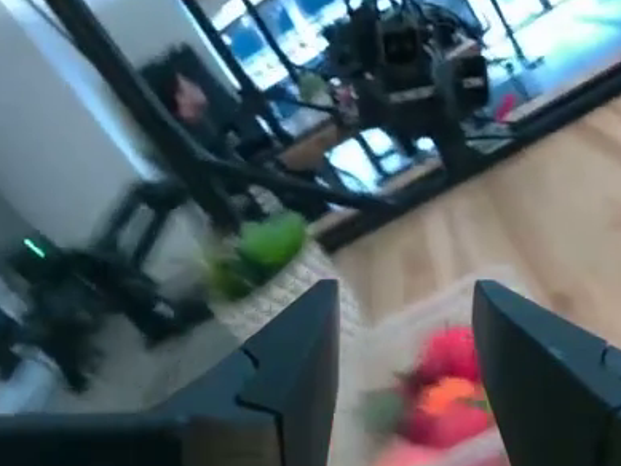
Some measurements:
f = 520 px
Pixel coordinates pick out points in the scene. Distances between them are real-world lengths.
Input: The spot at (449, 313) to the spot at (597, 450), how far? A rough figure will do. Reply in plain English.
Output: About 38 centimeters, straight-line.
Input: How far back from the lens is the spot at (583, 235)? A rough figure will do. Reply in plain English.
Output: About 48 centimeters from the camera.
Input: closer to camera: the spot at (433, 436) or the spot at (478, 155)? Reply in plain English.
Output: It looks like the spot at (433, 436) is nearer.
Input: Need the farther of the spot at (363, 430) and the spot at (597, 450) from the camera. Reply in plain English.
Output: The spot at (363, 430), by depth.
Input: Quick one: depth of the spot at (383, 39)? A rough figure will do. Reply in plain English.
Output: 58 centimeters or so.
Input: Compute the norm of the vector from the spot at (583, 235) to the spot at (478, 155). A rough figure will do. Reply in plain English.
Output: Approximately 29 centimeters.
Input: depth from camera for the spot at (449, 313)
A rough figure will do. Reply in plain English.
Output: I'd estimate 43 centimeters.
Input: What's the spatial distance between the spot at (383, 39) and the spot at (363, 430)? A rough figure will do. Reply in plain English.
Output: About 41 centimeters.
